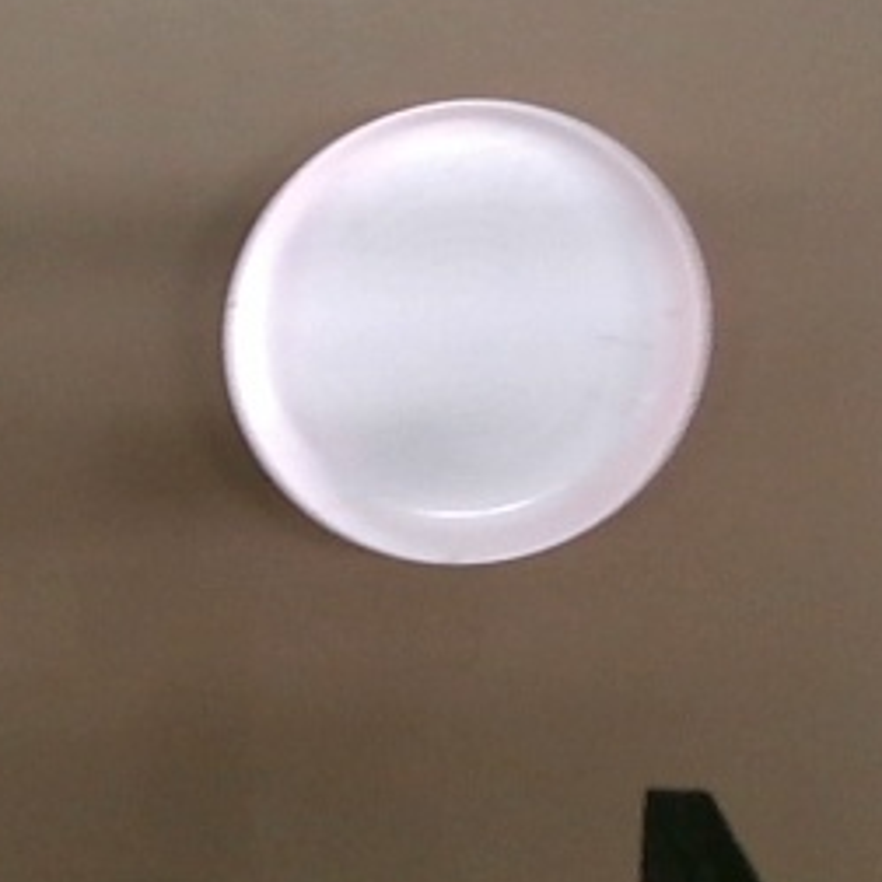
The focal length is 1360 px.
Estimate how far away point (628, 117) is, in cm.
52.2
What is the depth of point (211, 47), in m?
0.511
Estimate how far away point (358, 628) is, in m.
0.569
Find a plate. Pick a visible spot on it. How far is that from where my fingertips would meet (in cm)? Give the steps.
Where the fingertips would meet: pixel (259, 821), depth ≈ 16.4 cm
Plate: pixel (467, 323), depth ≈ 53.8 cm
Forward = object depth − fingertip depth = 53.8 − 16.4 = 37.4 cm
Right of the fingertips ≈ 5.8 cm
Down from the fingertips ≈ -6.2 cm
Distance = √(forward² + right² + down²) = √(37.4² + 5.8² + (-6.2)²) = 38.4 cm
